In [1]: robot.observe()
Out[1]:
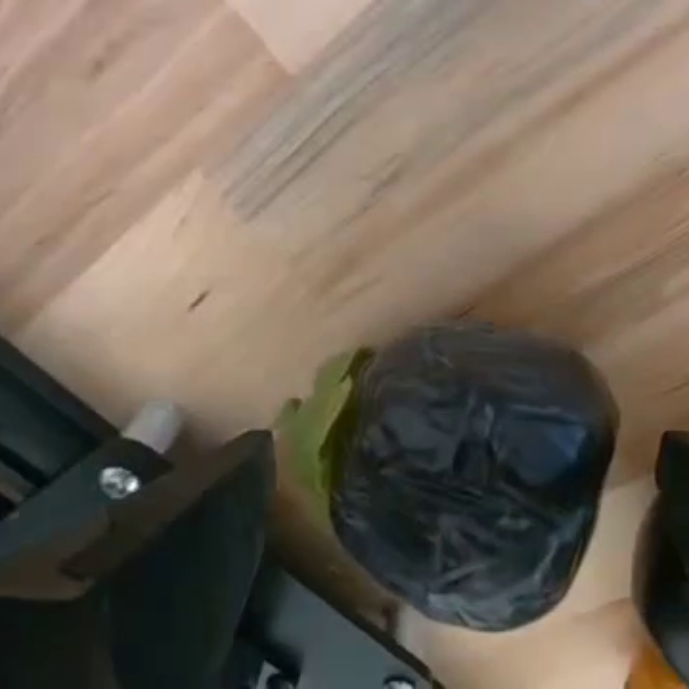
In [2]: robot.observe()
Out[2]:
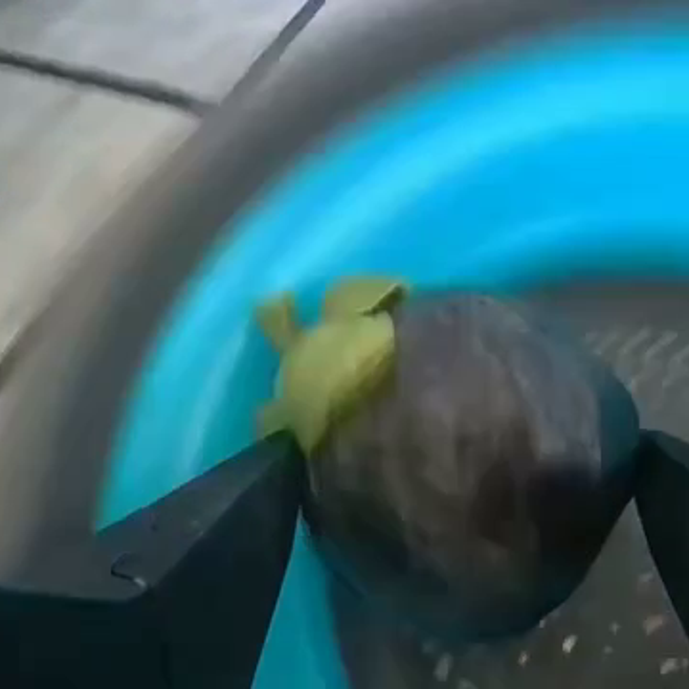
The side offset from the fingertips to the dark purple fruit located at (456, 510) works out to 0.005 metres to the left.
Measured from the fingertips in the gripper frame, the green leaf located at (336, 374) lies 0.024 metres to the left, 0.018 metres up and 0.005 metres back.
